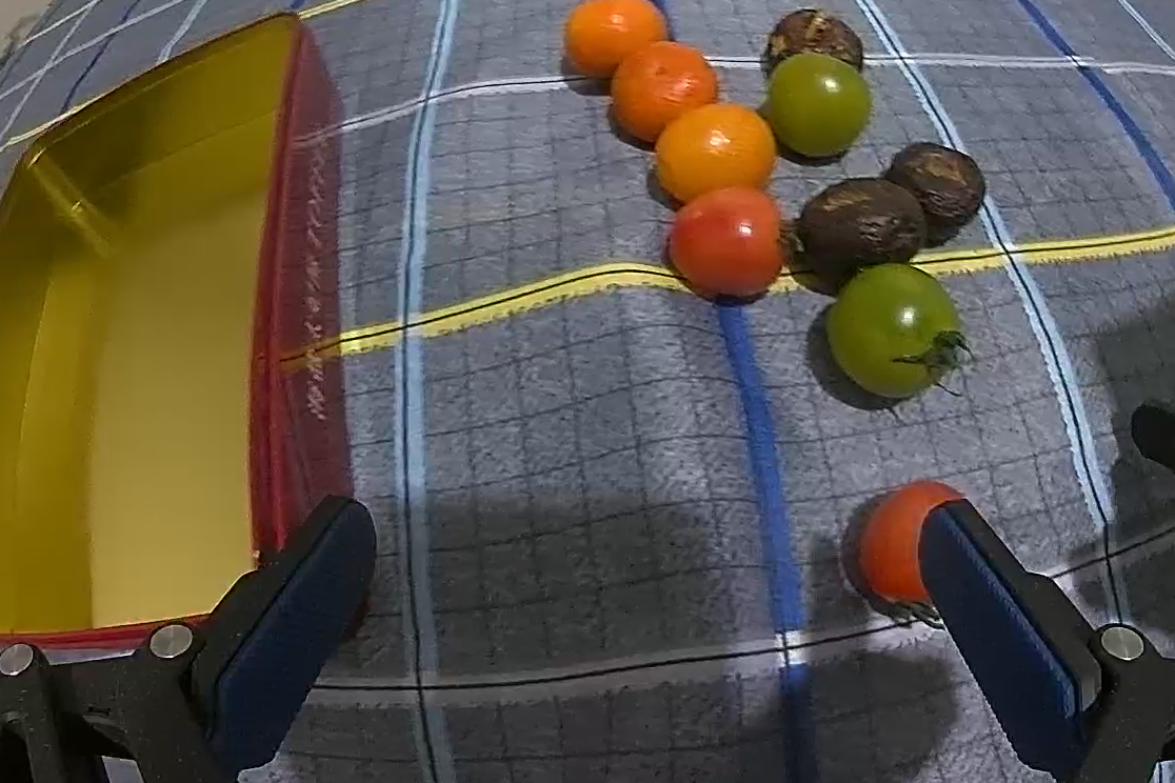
If this photo were placed immediately to the left of another photo, would the large green tomato at (x=896, y=334) be closer to the join than to this photo's outer edge? Format: JSON
Answer: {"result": "yes"}
If the camera rolled a half turn around its lens axis, which side of the image would the large green tomato at (x=896, y=334) be on, right or left? Format: JSON
Answer: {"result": "left"}
